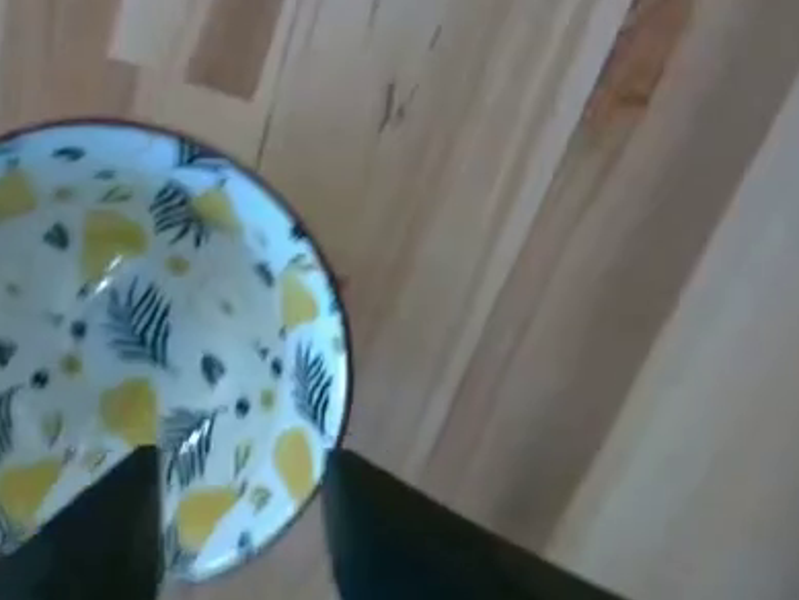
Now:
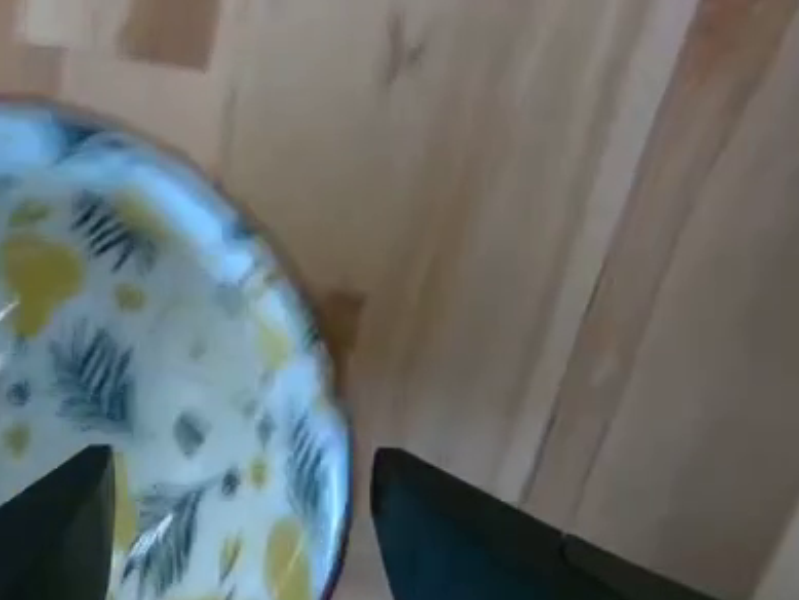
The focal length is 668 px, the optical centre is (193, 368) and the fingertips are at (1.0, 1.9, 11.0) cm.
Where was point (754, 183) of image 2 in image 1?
[604, 235]
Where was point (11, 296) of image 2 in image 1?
[85, 254]
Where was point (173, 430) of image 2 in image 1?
[200, 365]
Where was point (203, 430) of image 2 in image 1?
[224, 366]
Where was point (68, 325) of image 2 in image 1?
[125, 280]
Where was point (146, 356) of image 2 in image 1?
[182, 309]
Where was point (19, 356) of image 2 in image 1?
[82, 301]
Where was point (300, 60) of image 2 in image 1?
[321, 104]
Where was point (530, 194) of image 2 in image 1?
[464, 225]
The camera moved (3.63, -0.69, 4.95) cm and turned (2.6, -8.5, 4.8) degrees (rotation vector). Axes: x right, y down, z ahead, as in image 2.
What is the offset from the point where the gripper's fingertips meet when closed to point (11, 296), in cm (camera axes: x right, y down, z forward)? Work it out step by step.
Same point in image 1: (85, 254)
Lens distortion: small
Corrected for the turn = (85, 254) rotated by (-2.6, 8.5, -4.8) degrees = (178, 291)
Shift in x = 178 − 11 = 167 px
Pixels from centre = 178 − 193 = -15 px
Depth = (focal length × move right − pixels from centre × move ahead) / shift = (668 × 3.63 − (-15) × 4.95) / 167 = (2424.84 − (-74.25)) / 167 = 2499.09 / 167 = 15.0 cm
Right of the camera = (x − centre x) × depth / focal length = (11 − 193) × 15.0 / 668 = -4.1 cm
Down from the camera = (y − centre y) × depth / focal length = (296 − 368) × 15.0 / 668 = -1.6 cm
From the fingertips = (right, down, depth) − fingertips = (-4.1, -1.6, 15.0) − (1.0, 1.9, 11.0) = (-5.1, -3.5, 4.0) cm
Would closing now pinch that exact spot? no
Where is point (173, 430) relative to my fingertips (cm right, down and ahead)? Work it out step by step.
Same point in image 1: (200, 365)
Lens distortion: small
Corrected for the turn = (200, 365) rotated by (-2.6, 8.5, -4.8) degrees = (301, 391)
Shift in x = 301 − 173 = 128 px
Pixels from centre = 301 − 193 = 108 px
Depth = (focal length × move right − pixels from centre × move ahead) / shift = (668 × 3.63 − 108 × 4.95) / 128 = (2424.84 − 534.6) / 128 = 1890.24 / 128 = 14.8 cm
Right of the camera = (x − centre x) × depth / focal length = (173 − 193) × 14.8 / 668 = -0.4 cm
Down from the camera = (y − centre y) × depth / focal length = (430 − 368) × 14.8 / 668 = 1.4 cm
From the fingertips = (right, down, depth) − fingertips = (-0.4, 1.4, 14.8) − (1.0, 1.9, 11.0) = (-1.4, -0.5, 3.8) cm
Would closing now pinch that exact spot? no
